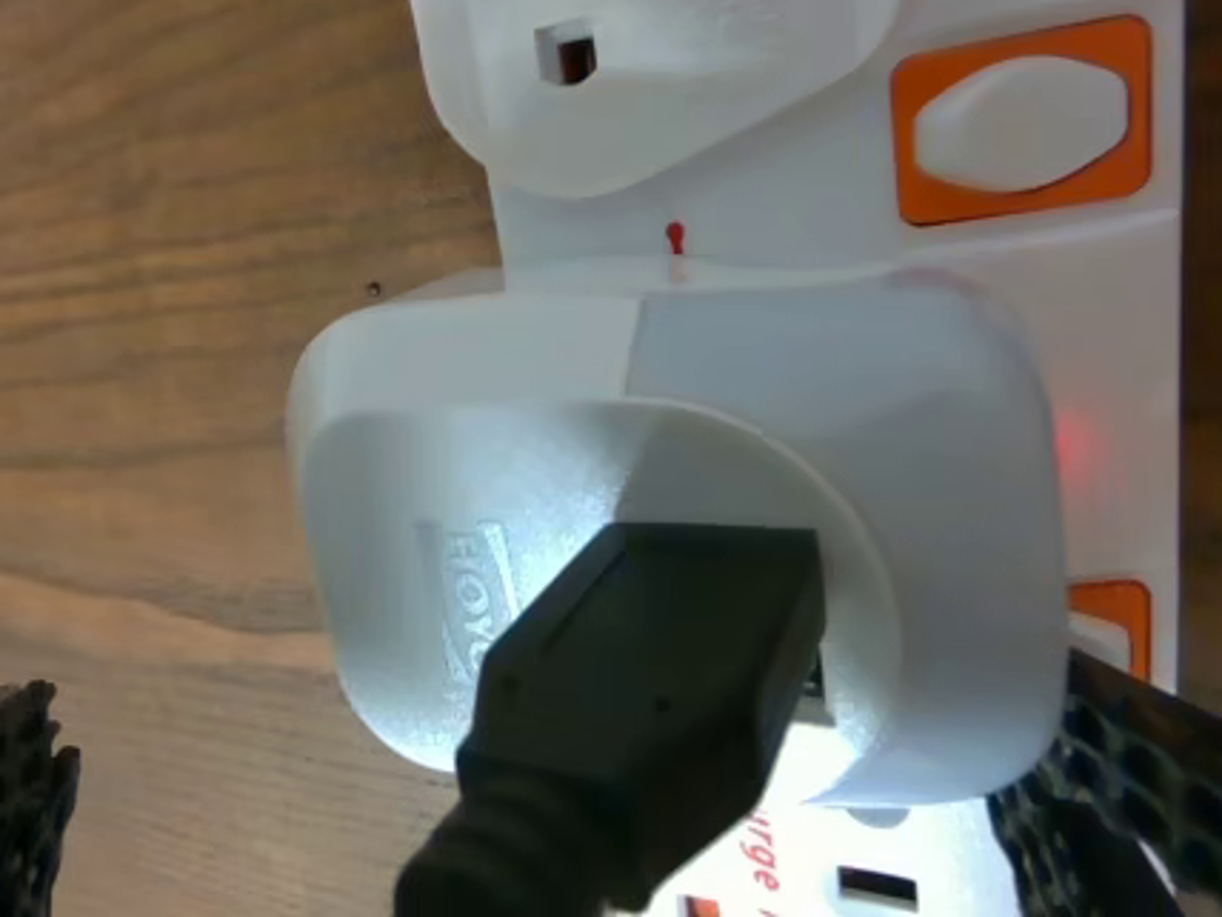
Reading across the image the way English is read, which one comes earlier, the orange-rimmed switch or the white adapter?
the white adapter
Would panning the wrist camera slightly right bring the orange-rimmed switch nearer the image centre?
yes
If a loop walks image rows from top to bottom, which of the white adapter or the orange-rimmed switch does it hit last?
the white adapter
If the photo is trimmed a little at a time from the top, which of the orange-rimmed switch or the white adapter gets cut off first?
the orange-rimmed switch
